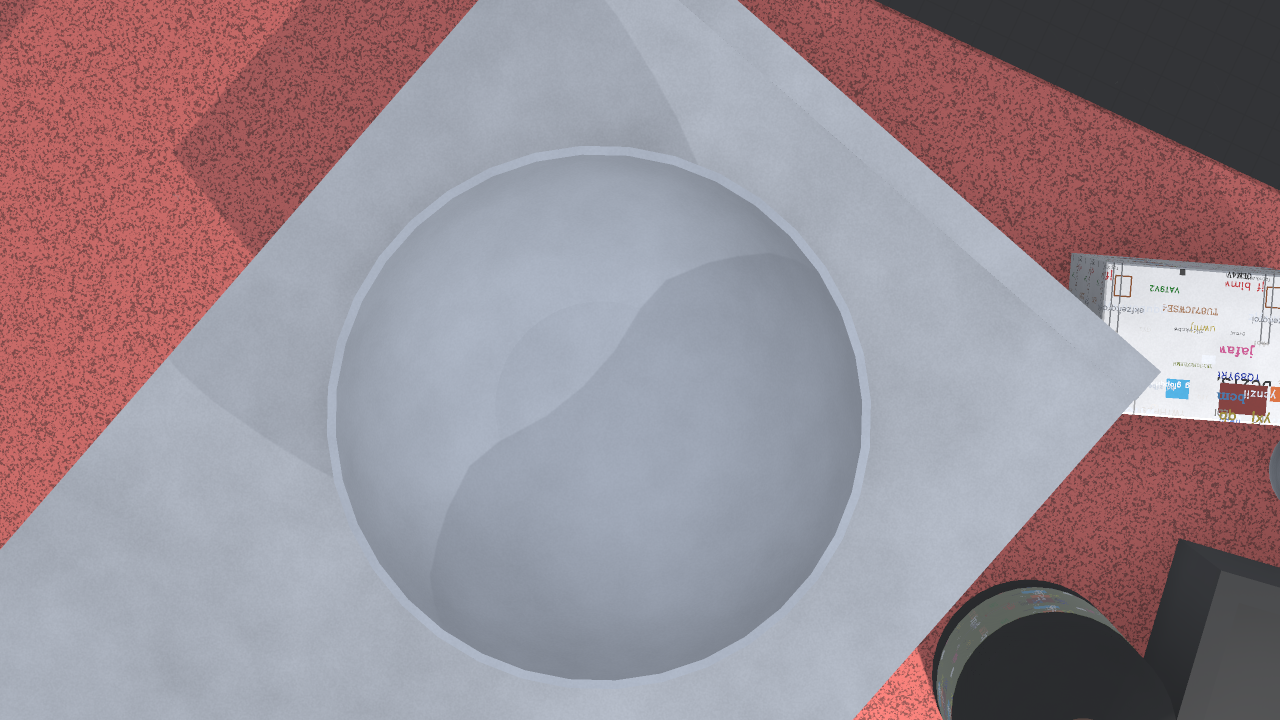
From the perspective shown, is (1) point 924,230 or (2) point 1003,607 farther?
(2) point 1003,607

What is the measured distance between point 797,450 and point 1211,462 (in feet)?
1.868

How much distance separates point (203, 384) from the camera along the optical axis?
1.711 metres

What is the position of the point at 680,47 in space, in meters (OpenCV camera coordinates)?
(0.014, -0.110, 1.705)

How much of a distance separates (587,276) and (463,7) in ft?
1.727

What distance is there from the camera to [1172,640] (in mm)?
2137

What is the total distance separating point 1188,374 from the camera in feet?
6.671

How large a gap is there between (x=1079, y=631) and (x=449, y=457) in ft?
1.263

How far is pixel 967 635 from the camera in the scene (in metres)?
2.119

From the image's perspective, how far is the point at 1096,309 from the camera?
81.22 inches

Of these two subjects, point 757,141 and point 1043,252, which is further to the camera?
point 1043,252

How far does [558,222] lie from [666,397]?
75 millimetres

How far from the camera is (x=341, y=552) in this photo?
5.622ft

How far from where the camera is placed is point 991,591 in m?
2.201

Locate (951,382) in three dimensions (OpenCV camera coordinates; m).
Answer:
(0.110, 0.008, 1.710)

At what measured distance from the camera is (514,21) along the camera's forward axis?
170.5cm

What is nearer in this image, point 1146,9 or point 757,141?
point 757,141
